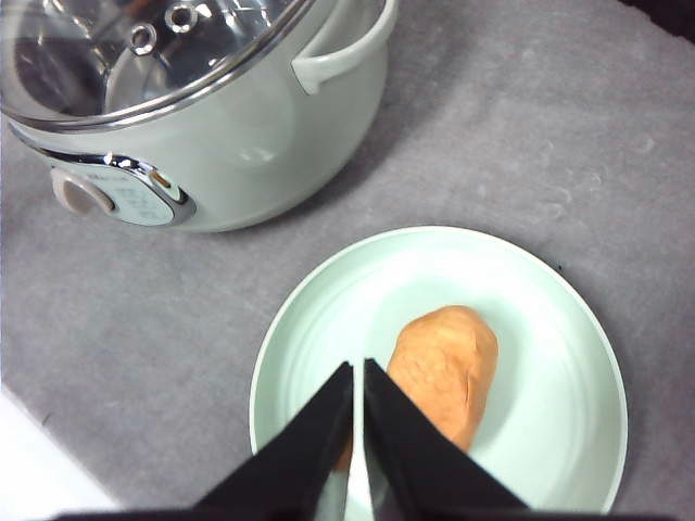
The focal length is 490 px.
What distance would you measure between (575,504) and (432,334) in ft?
0.373

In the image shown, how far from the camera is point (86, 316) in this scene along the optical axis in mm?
368

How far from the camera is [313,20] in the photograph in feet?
0.822

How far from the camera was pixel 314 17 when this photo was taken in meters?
0.251

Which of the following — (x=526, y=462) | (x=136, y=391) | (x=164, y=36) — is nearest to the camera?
(x=526, y=462)

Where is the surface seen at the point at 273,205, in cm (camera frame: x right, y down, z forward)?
(-5.5, -3.5, 32.1)

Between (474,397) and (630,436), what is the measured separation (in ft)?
0.317

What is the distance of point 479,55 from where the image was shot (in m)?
0.378

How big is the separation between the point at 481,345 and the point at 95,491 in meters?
0.261

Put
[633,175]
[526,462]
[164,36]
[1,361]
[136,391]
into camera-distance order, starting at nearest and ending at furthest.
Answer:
[526,462] < [633,175] < [136,391] < [1,361] < [164,36]

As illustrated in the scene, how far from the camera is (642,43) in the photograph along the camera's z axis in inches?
13.73

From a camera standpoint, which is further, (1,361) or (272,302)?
(1,361)

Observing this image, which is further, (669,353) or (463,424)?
(669,353)

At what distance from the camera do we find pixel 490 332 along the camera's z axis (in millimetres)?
258

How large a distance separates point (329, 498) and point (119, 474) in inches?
11.56

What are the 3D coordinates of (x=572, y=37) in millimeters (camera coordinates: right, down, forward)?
(159, -164, 364)

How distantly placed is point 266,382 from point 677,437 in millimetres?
223

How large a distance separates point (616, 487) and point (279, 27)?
0.276 meters

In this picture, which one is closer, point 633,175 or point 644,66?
point 633,175

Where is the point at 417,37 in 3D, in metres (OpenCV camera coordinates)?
(0.049, -0.180, 0.400)

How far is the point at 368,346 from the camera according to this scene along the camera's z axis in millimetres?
305

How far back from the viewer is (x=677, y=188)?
30.4cm

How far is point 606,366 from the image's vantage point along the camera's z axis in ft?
0.831
